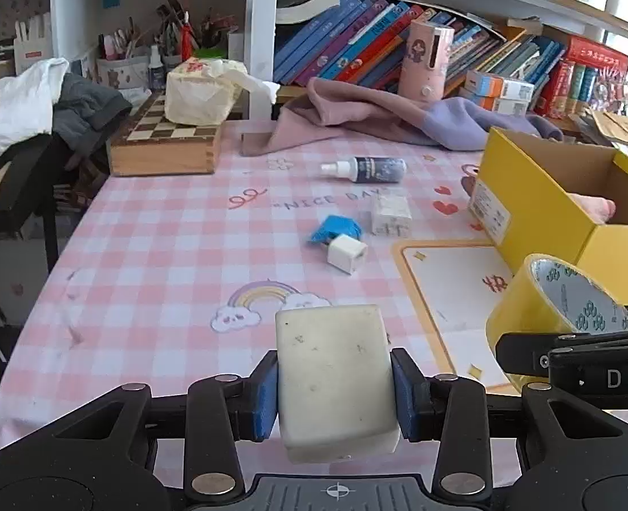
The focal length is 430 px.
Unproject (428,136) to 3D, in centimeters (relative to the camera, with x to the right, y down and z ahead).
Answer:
(19.2, -20.3, 68.7)

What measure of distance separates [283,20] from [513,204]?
0.505 metres

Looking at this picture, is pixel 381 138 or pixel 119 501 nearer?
pixel 119 501

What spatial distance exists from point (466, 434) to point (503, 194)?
434 millimetres

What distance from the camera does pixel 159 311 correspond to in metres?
0.355

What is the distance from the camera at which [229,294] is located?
0.380m

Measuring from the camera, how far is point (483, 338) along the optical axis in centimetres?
35.5

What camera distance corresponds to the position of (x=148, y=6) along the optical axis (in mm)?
809

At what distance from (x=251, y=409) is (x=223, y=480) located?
0.116ft

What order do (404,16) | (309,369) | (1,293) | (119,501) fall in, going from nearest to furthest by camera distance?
(119,501) → (309,369) → (404,16) → (1,293)

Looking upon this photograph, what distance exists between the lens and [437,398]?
0.099 meters

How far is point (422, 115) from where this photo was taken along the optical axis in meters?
0.653

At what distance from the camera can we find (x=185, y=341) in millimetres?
332

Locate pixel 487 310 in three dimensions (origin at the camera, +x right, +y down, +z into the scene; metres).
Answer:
(0.167, 0.053, 0.386)

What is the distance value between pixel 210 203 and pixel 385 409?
419 millimetres

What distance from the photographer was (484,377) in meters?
0.320

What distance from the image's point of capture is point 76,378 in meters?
0.289

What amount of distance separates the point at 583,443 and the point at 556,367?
0.186 feet

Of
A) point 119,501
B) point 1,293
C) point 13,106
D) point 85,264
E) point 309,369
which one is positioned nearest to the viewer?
point 119,501

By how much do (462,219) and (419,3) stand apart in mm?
483

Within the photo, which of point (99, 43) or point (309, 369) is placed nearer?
point (309, 369)

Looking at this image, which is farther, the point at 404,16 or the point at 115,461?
the point at 404,16

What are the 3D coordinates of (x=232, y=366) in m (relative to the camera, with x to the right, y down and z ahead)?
(-0.063, 0.085, 0.317)
